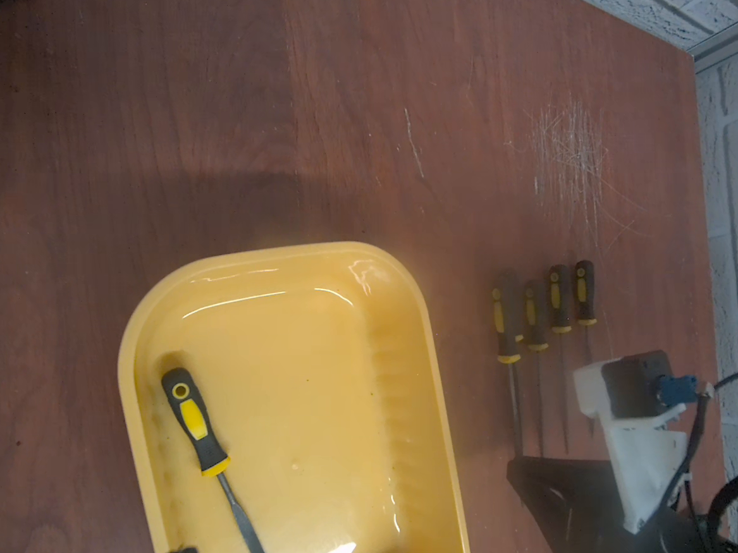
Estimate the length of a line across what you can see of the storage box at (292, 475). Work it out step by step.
True size ≈ 16.8 cm
Edge pixels: (142, 502), (453, 447)
Size in pixels = √((453 - 142)² + (502 - 447)²) = 316 px
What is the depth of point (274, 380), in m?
0.28
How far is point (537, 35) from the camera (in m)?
0.43
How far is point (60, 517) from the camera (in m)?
0.22
